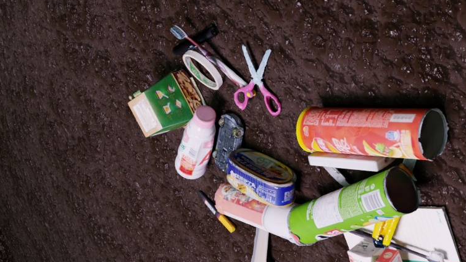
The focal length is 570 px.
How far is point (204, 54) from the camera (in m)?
0.997
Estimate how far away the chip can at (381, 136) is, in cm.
80.6
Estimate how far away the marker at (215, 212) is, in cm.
125.1
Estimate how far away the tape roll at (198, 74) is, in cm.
102.9
